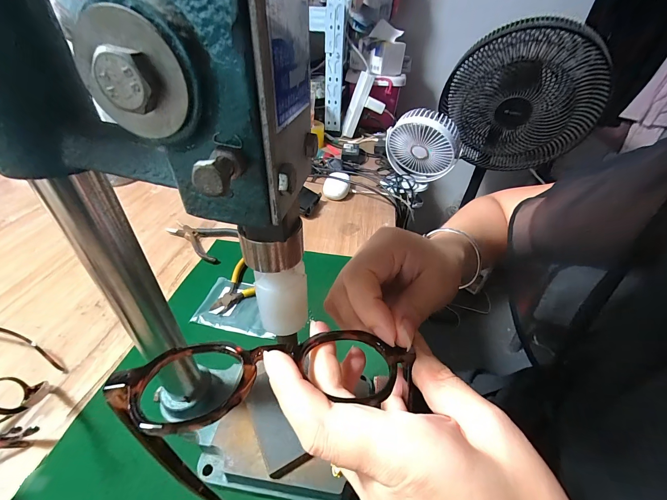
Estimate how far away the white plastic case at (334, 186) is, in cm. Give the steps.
Edges: (336, 171), (336, 200)
Physical size ≈ 6.4 cm
Size in the image = 200 - 171 = 29 px
Focal length ≈ 290 px
Depth = focal length · physical size / size in the image = 290 · 6.4 / 29 = 64.0 cm
